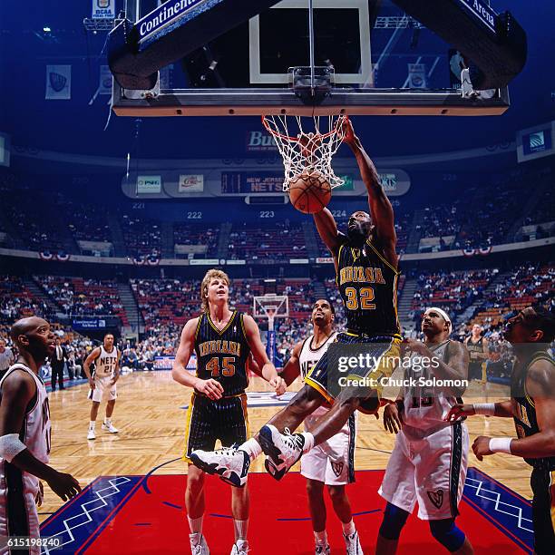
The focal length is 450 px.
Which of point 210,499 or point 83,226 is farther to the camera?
point 83,226

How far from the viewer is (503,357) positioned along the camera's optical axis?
14164 mm

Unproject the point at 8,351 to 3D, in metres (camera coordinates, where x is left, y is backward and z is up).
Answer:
(6.59, -11.05, -1.81)

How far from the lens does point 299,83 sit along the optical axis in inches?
148

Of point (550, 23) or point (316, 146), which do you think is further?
point (550, 23)

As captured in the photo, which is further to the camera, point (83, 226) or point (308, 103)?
point (83, 226)

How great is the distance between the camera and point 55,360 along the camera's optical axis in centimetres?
1450

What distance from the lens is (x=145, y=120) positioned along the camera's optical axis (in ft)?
86.7

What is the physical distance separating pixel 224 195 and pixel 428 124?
14622mm

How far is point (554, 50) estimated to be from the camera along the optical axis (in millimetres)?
20969

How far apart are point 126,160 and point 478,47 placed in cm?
3213

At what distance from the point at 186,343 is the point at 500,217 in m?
30.4

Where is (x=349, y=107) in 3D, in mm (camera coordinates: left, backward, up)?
(-608, -3803, 1434)

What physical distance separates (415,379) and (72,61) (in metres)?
25.1

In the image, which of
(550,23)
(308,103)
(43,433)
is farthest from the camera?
(550,23)

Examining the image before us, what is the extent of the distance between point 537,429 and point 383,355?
998 mm

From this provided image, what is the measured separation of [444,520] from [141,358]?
2276 centimetres

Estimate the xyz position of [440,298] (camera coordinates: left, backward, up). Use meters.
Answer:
(-10.30, -28.53, -1.35)

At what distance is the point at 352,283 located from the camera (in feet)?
10.9

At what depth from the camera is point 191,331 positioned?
3949 mm

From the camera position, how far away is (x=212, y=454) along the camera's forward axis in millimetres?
2406

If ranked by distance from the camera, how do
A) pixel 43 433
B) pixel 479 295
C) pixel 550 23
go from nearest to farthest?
pixel 43 433 → pixel 550 23 → pixel 479 295

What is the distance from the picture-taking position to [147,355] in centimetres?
2406
